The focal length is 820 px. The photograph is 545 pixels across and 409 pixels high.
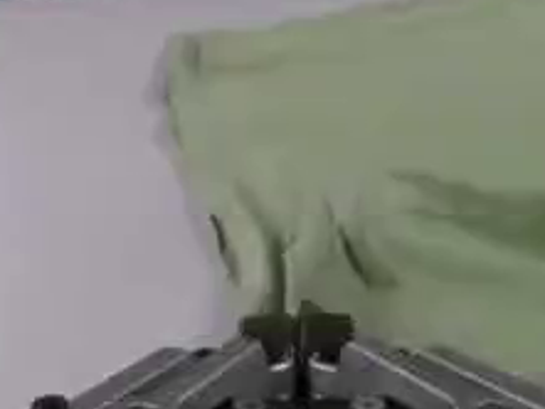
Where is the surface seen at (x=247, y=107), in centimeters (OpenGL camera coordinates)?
(-1.3, 5.2, -42.7)

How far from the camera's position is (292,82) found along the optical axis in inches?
17.51

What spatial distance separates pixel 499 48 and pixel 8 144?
0.27 meters

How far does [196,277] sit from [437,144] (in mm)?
130

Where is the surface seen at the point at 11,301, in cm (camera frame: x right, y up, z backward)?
(-10.6, -3.9, -33.1)

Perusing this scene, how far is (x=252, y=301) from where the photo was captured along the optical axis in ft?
1.00

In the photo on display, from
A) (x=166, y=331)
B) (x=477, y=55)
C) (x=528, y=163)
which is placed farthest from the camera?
(x=477, y=55)

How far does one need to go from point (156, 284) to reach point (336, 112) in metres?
0.14

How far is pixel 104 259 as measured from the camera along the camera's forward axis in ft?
1.13

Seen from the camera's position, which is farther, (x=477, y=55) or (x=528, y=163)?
(x=477, y=55)

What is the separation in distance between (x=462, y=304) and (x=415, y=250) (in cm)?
2.9

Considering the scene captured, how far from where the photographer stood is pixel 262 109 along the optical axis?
0.42 m

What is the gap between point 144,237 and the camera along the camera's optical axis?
13.96 inches

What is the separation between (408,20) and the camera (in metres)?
0.48

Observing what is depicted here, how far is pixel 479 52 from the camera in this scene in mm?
442

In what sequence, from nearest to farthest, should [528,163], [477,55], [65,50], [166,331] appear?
[166,331] < [528,163] < [477,55] < [65,50]

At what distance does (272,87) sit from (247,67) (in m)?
0.03

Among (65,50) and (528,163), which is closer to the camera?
(528,163)

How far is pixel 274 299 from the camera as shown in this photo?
0.31m

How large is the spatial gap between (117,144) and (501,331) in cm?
22.5

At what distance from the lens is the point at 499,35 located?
0.46 meters

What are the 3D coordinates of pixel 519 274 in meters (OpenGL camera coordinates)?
(0.089, -0.025, -0.301)
